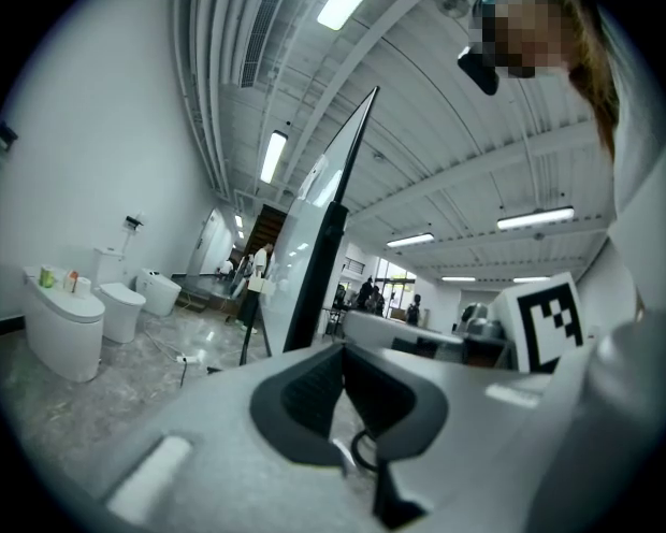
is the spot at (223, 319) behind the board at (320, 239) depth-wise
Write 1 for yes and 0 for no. 1
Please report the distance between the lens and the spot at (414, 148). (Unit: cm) The camera is separated from the spot at (414, 148) by 147.7 cm.
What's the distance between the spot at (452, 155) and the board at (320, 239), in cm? Going straight from the spot at (452, 155) to the board at (320, 239) covers 212.2 cm.
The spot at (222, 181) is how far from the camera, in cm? The distance between the lens and the spot at (222, 181) is 276.0 cm.
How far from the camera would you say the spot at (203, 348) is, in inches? Seen from the camera, the spot at (203, 348) lies at a depth of 55.3 in.
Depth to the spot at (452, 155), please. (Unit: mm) The z-distance from the camera to the spot at (452, 155) is 1343 mm.
